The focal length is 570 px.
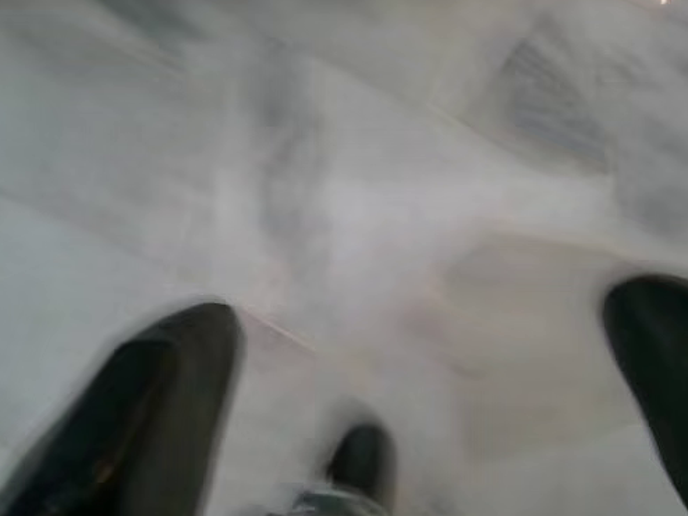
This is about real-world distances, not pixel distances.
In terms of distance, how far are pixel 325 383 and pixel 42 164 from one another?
0.50 meters

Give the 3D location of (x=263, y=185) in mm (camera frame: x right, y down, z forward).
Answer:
(-101, -91, 709)

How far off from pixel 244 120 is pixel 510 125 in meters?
0.34

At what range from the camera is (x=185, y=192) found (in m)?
0.72

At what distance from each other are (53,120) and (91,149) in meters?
0.09

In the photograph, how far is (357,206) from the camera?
2.294ft

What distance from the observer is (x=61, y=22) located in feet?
2.75

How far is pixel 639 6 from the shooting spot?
75.9 cm

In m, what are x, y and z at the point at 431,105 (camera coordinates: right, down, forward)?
(0.112, -0.198, 0.736)

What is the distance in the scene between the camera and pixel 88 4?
843 millimetres

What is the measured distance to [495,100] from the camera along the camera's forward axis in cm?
72.7

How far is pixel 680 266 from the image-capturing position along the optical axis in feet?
2.23

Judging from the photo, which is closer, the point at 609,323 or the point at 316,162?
the point at 609,323

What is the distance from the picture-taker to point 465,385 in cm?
66.5

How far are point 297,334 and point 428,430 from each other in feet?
0.63

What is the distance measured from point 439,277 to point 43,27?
689 mm

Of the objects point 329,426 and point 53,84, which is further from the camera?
point 53,84

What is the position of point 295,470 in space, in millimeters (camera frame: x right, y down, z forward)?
(-57, 252, 657)

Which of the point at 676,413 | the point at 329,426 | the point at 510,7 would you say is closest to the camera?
the point at 676,413

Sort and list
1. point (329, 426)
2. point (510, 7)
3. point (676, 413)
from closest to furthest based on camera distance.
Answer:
1. point (676, 413)
2. point (329, 426)
3. point (510, 7)

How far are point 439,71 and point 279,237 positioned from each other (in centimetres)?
30.7

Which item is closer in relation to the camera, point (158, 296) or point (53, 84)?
point (158, 296)

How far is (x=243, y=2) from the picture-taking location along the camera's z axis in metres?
0.82
